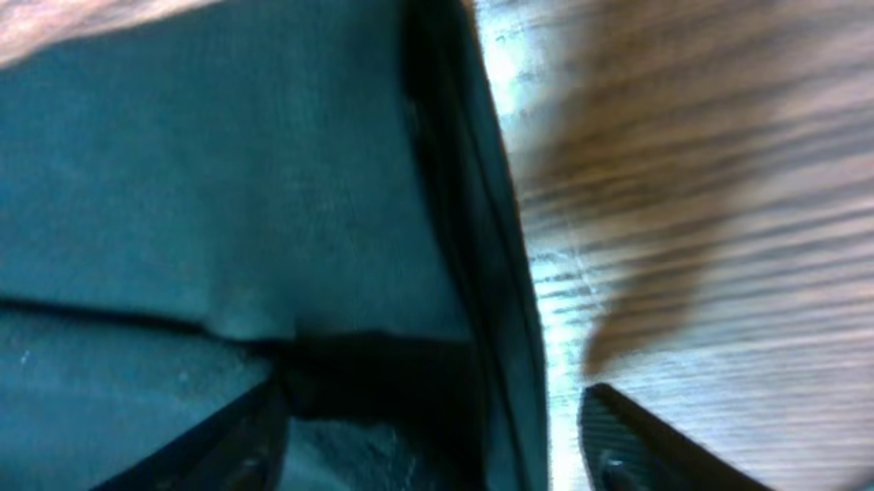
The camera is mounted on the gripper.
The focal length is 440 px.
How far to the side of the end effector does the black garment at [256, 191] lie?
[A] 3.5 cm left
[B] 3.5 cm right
[A] 3.5 cm left
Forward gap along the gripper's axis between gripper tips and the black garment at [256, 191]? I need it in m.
0.012 m.
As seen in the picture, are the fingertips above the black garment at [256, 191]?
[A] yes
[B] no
[B] no
